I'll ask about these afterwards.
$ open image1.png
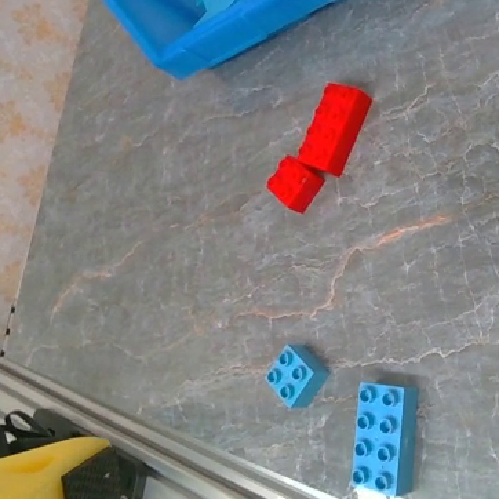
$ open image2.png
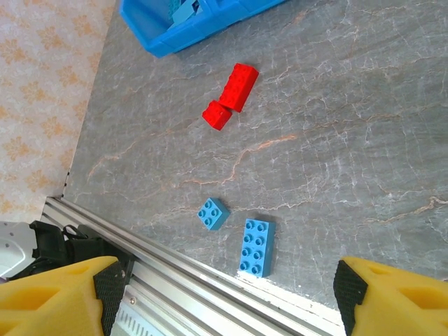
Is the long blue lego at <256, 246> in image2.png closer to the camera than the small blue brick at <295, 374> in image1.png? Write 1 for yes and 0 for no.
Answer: 1
